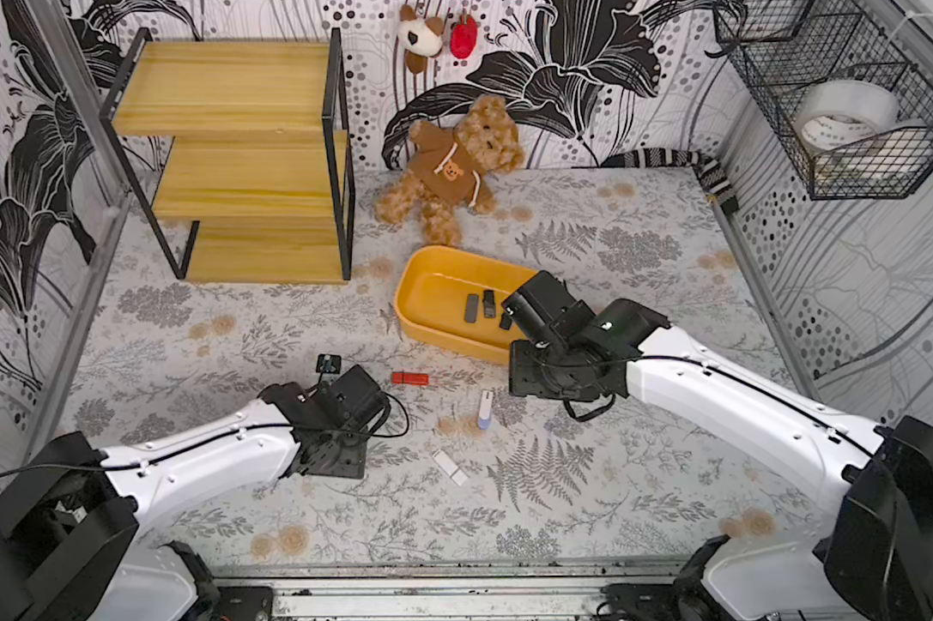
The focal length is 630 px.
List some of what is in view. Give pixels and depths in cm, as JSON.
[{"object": "hanging plush dog toy", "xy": [422, 39], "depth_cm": 96.3}, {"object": "striped black white plush tail", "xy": [705, 165], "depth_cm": 123.4}, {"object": "brown teddy bear", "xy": [454, 169], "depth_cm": 112.2}, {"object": "wooden shelf black frame", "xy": [239, 157], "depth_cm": 102.3}, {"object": "white tape roll", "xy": [829, 115], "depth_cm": 79.4}, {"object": "hanging red plush toy", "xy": [464, 33], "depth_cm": 95.9}]
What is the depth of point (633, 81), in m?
1.12
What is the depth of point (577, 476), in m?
0.87
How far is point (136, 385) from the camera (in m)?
0.96
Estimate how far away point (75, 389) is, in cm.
96.2
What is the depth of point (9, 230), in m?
0.92
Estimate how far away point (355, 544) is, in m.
0.81
